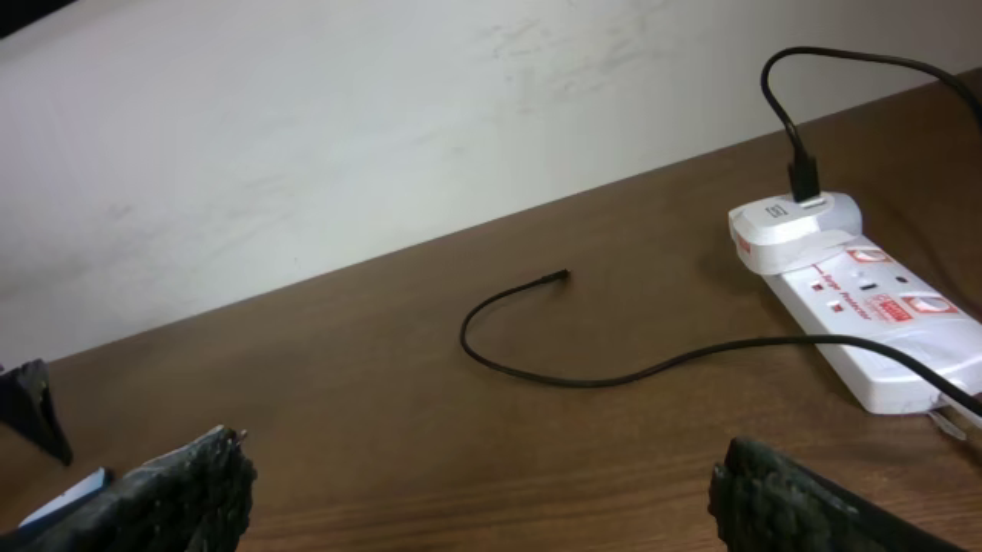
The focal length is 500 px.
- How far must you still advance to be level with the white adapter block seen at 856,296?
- Roughly 18.3cm.
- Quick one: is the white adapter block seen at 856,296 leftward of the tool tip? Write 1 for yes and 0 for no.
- 0
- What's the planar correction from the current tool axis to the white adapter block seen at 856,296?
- Right by 21.2cm, down by 5.9cm.
